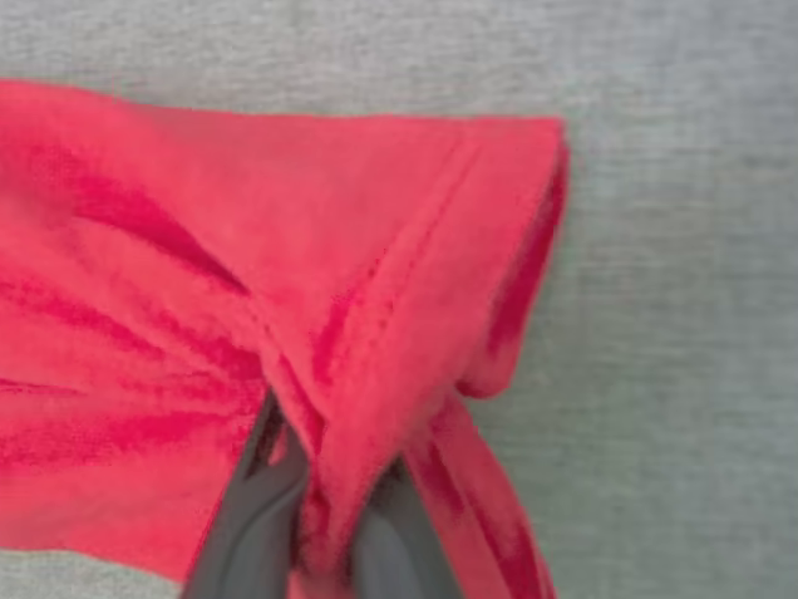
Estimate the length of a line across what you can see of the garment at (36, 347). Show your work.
Real span ~ 13.0 cm
Opposite edges: (22, 548), (55, 87)
Span in the image = sqrt((55 - 22)**2 + (548 - 87)**2) = 462 px
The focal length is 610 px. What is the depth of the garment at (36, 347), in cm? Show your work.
Depth = focal length * real span / span in the image = 610 * 13.0 / 462 = 17.2 cm
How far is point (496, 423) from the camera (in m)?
0.133
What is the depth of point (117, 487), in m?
0.163
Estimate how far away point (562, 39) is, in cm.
12.3
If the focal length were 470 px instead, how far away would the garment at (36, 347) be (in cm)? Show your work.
Depth = focal length * real span / span in the image = 470 * 13.0 / 462 = 13.2 cm
